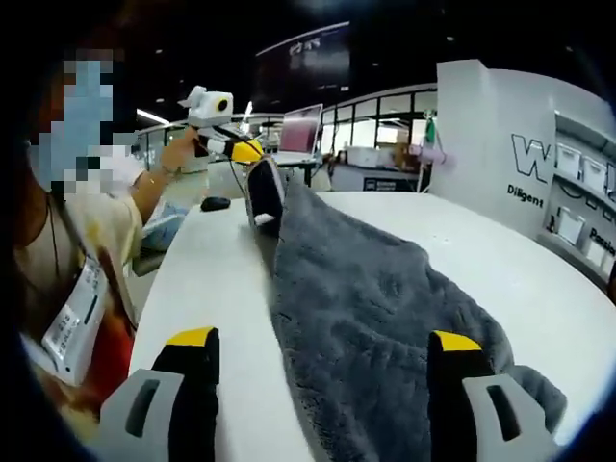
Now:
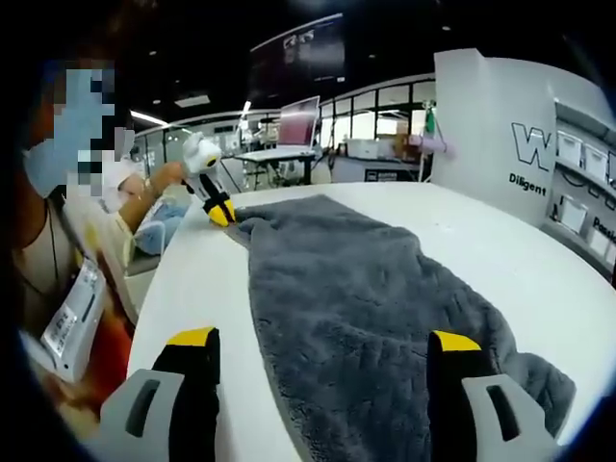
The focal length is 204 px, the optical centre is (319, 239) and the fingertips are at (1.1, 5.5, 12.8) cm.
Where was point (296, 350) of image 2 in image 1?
[314, 346]
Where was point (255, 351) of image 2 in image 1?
[271, 346]
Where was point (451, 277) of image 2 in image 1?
[457, 291]
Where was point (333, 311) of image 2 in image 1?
[349, 313]
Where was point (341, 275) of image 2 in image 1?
[354, 282]
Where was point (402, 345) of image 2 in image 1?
[410, 349]
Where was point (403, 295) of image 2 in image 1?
[413, 305]
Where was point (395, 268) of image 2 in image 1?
[405, 279]
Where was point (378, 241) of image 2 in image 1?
[390, 252]
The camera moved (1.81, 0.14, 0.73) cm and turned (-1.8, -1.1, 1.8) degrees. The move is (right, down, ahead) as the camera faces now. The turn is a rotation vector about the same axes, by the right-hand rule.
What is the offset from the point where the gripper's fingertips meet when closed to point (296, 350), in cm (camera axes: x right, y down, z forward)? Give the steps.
Same point in image 1: (314, 346)
Lens distortion: noticeable, but triangulation still works here
With the camera's turn undone = (314, 346) rotated by (1.8, 1.1, -1.8) degrees = (321, 338)
Disparity in x = 321 - 296 = 25 px
Pixels from centre = 321 - 319 = 2 px
Depth = (focal length · move right - pixels from centre · move ahead) / disparity = (204 · 1.81 - 2 · 0.73) / 25 = (369.24 - 1.46) / 25 = 367.78 / 25 = 14.7 cm
Right of the camera ≈ -1.8 cm
Down from the camera ≈ 8.9 cm
From the fingertips = (right, down, depth) - fingertips = (-1.8, 8.9, 14.7) - (1.1, 5.5, 12.8) = (-2.9, 3.4, 1.9) cm
Between the fingers? no
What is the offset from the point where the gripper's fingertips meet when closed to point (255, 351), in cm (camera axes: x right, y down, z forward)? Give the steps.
Same point in image 1: (271, 346)
Lens distortion: too large to triangulate
Depth by eye ≈ 15.7 cm
Right of the camera ≈ -5.7 cm
Down from the camera ≈ 10.1 cm
From the fingertips = (right, down, depth) - fingertips = (-5.7, 10.1, 15.7) - (1.1, 5.5, 12.8) = (-6.8, 4.6, 2.9) cm
Between the fingers? no
